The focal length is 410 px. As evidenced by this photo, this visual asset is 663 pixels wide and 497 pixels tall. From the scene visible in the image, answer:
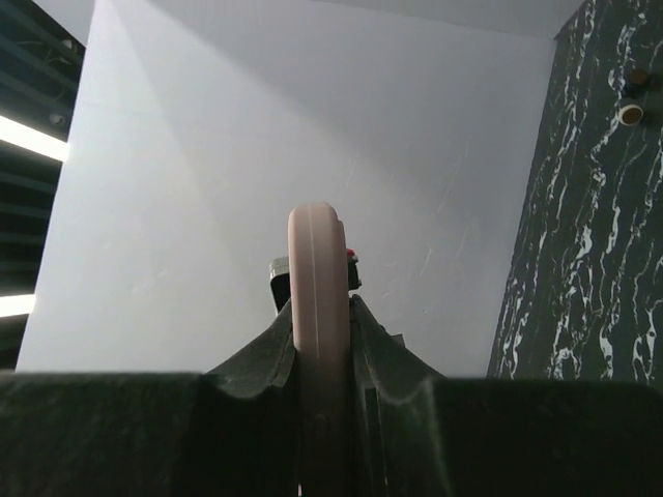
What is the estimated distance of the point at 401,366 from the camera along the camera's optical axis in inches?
3.37

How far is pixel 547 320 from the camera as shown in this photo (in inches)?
21.55

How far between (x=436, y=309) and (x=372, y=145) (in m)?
0.346

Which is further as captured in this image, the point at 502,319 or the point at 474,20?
the point at 474,20

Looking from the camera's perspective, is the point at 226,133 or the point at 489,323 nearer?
the point at 489,323

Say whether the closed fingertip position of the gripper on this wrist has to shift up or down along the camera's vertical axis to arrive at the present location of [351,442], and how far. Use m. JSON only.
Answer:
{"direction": "down", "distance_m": 0.024}

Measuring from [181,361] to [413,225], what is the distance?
1.790 feet

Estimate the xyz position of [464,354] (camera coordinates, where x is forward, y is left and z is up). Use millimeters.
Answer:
(784, -257, -197)

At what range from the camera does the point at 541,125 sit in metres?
0.724

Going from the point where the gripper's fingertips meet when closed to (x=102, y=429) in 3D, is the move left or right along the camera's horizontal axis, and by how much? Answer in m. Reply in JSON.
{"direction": "left", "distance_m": 0.016}

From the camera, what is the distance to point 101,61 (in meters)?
0.856

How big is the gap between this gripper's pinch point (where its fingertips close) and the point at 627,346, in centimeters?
37.1

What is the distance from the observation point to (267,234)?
32.31 inches

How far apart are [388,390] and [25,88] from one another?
276.4 cm

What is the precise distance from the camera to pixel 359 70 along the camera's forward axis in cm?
81.1

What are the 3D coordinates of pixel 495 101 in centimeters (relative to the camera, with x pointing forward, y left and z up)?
(78.9, -32.0, 29.5)

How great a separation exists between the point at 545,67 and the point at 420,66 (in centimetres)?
24.1

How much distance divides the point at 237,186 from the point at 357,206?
0.813 feet

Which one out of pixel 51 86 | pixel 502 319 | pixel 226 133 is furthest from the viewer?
pixel 51 86

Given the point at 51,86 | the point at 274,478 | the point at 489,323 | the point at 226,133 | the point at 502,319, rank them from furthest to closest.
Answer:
the point at 51,86 → the point at 226,133 → the point at 489,323 → the point at 502,319 → the point at 274,478

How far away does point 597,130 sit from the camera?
52.5 cm

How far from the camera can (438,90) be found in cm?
79.8

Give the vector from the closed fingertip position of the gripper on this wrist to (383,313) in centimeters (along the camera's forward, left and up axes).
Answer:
(65.0, -10.3, -9.9)

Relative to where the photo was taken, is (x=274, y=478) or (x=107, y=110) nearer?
(x=274, y=478)

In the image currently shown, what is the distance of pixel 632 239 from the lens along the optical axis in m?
0.408

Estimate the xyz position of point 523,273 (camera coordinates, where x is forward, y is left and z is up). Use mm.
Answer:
(665, -315, -35)

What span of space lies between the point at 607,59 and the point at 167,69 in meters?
0.787
